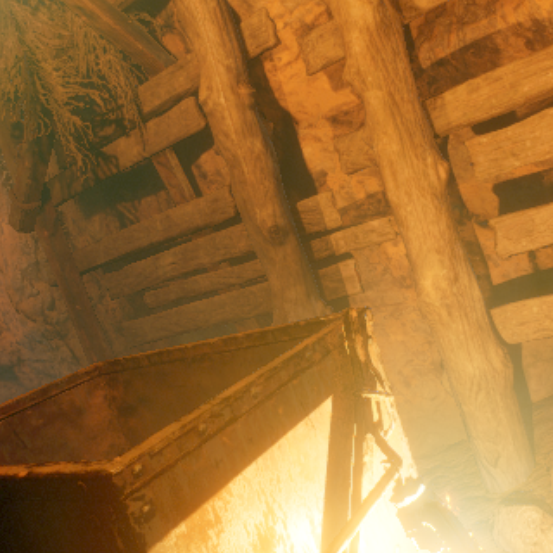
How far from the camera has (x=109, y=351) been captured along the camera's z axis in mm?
5613

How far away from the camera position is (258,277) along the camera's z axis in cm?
433

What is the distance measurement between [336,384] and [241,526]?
496 millimetres

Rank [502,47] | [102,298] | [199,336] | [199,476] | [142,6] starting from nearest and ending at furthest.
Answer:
1. [199,476]
2. [502,47]
3. [142,6]
4. [199,336]
5. [102,298]

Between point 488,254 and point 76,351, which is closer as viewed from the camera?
point 488,254

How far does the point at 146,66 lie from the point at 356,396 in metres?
3.79

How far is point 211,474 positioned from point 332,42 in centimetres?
308

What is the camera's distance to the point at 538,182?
11.6 ft

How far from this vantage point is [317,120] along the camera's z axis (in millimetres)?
4043

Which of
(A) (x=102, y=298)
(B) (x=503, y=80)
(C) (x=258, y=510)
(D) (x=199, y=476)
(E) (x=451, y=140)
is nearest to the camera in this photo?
(D) (x=199, y=476)

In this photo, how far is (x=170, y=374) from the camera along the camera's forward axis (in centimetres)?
234

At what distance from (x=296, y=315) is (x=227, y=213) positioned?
1.03 metres

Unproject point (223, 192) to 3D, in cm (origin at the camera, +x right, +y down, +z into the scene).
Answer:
(-38, -64, 429)

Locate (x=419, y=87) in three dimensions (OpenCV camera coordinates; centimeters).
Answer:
(97, -127, 363)

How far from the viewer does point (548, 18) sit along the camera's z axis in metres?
3.02

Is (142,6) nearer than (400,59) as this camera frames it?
No

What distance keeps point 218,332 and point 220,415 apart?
433 centimetres

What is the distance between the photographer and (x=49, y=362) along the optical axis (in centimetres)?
732

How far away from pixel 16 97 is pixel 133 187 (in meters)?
1.29

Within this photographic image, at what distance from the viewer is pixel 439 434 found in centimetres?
404

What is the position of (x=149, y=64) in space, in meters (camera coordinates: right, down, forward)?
(-0.98, -1.67, 4.48)

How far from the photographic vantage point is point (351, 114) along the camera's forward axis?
12.8 feet

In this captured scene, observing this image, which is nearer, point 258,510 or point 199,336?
point 258,510
